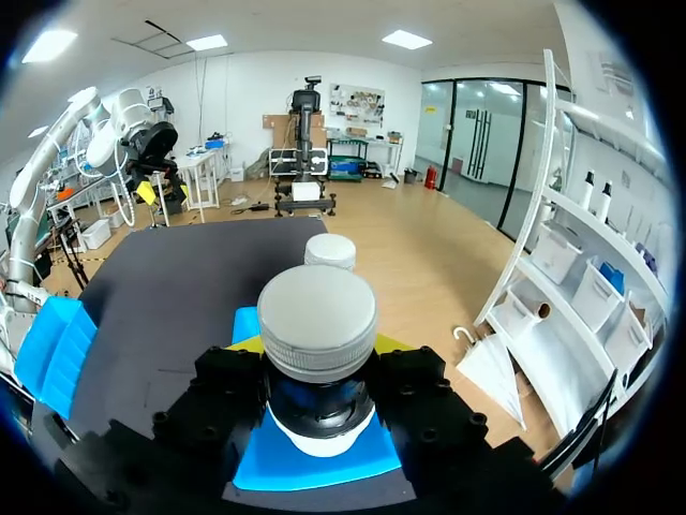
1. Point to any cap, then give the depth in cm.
(317, 315), 7 cm
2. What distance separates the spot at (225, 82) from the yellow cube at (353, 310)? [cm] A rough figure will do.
I can't find the yellow cube in this picture.
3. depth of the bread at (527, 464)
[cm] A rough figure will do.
I can't spot any bread.
